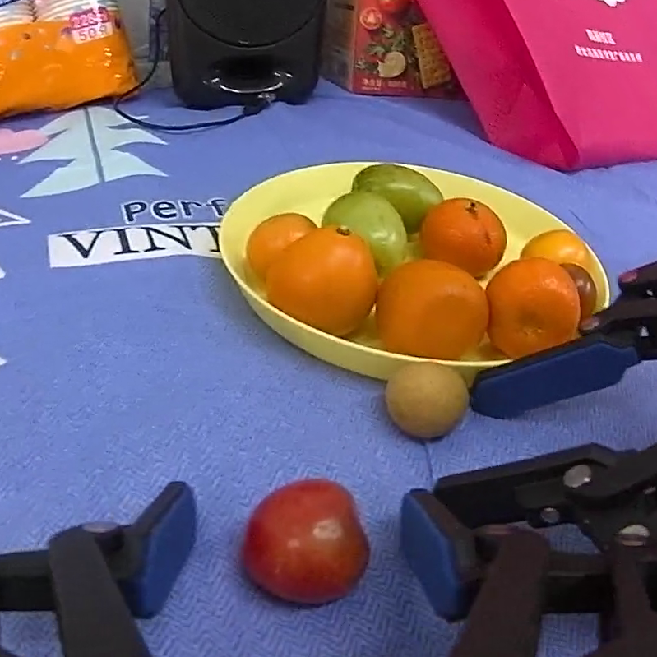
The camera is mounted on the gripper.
If the lens is focused on the red tomato at pixel [305, 539], should I tell the photographer to turn the focus nearer or farther to sharpen the green fruit at pixel [409, 190]? Answer: farther
If a bug swapped left and right in a detector, which object would it wrongly call the right one, the green fruit at pixel [409, 190] or the red tomato at pixel [305, 539]? Answer: the red tomato
If the green fruit at pixel [409, 190] is nudged a bit to the left in the camera view, does the horizontal gap between it and the red tomato at pixel [305, 539] shrink? Answer: yes
Should the photographer's focus distance for the red tomato at pixel [305, 539] be set nearer or farther compared with that for the green fruit at pixel [409, 190]? Answer: nearer
If the photo were flipped upside down, which of the green fruit at pixel [409, 190] or the red tomato at pixel [305, 539] would end up nearer the top edge? Answer: the red tomato
